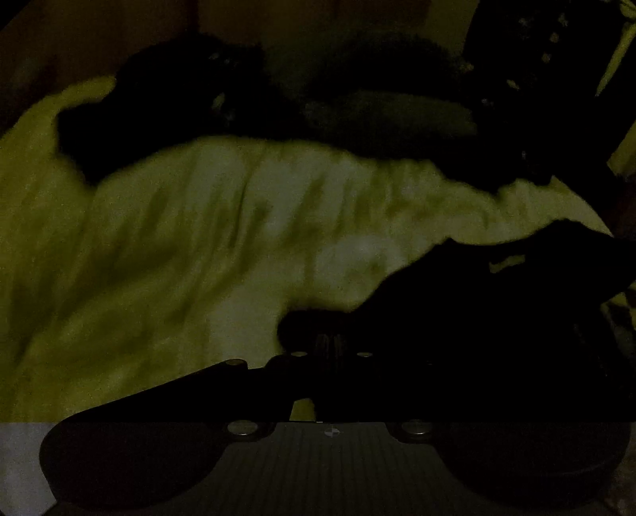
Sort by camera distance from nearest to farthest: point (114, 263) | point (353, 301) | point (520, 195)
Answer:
1. point (114, 263)
2. point (353, 301)
3. point (520, 195)

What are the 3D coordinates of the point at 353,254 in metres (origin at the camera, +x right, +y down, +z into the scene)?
(0.038, -0.022, 0.379)

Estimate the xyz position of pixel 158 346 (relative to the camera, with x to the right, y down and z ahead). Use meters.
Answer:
(-0.175, 0.079, 0.273)

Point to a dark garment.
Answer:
(496,286)

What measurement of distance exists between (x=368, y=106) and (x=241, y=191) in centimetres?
23.6

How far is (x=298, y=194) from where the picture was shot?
14.62 inches

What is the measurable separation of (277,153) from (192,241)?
0.19 metres

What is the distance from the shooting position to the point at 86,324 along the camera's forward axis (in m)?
0.24

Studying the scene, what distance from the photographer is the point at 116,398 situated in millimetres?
238

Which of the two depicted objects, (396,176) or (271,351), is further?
(396,176)

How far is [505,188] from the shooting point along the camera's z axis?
0.44 meters

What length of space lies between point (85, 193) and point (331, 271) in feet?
1.00

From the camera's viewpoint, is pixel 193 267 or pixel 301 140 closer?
pixel 193 267

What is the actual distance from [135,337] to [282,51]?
1.673 ft

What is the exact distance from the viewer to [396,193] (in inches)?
17.14

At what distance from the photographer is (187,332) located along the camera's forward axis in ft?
0.94

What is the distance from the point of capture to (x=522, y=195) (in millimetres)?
446

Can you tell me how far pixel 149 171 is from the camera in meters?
0.28
